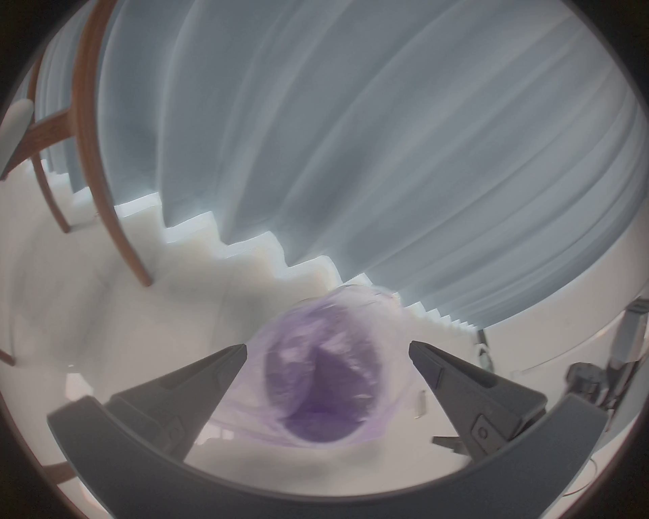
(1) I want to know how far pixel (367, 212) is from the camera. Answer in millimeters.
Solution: 462 millimeters
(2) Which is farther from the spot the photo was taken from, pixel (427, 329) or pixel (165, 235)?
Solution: pixel (427, 329)
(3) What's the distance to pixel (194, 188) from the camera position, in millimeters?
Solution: 336 millimeters
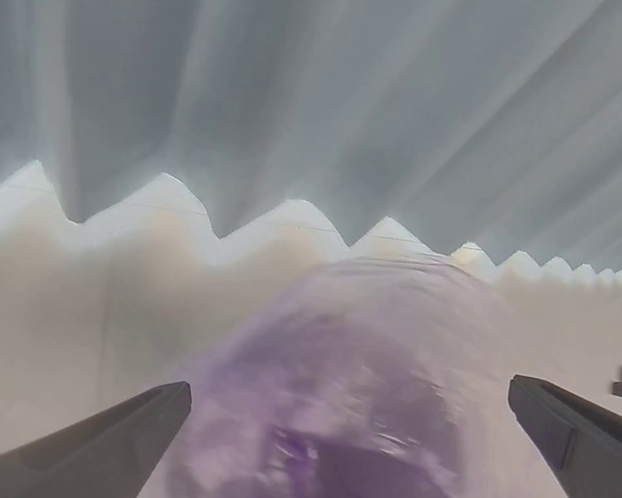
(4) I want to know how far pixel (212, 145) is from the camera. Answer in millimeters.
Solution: 385 millimeters
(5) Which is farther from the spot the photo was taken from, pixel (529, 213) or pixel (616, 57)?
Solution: pixel (529, 213)
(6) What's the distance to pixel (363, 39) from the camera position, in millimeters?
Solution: 303 millimeters
